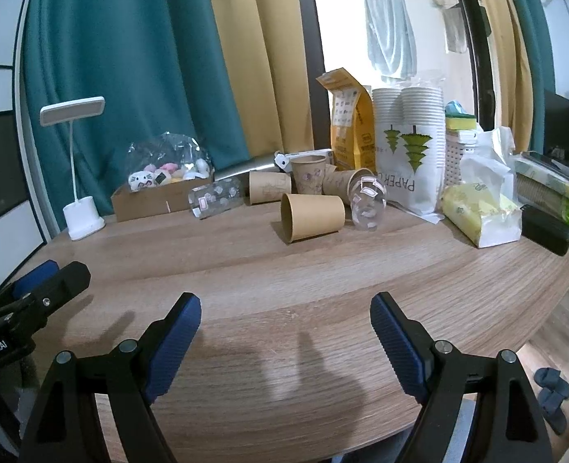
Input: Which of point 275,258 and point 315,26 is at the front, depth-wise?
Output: Point 275,258 is nearer.
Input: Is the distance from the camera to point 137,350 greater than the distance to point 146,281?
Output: no
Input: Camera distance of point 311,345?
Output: Around 19.9cm.
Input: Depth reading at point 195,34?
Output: The depth is 41.3cm.
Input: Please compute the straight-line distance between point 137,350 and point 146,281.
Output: Straight line: 27.4cm.
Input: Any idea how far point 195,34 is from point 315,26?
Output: Somewhere around 35.2cm.
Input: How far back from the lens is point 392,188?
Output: Roughly 40.8cm.
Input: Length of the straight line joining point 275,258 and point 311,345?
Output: approx 14.8cm
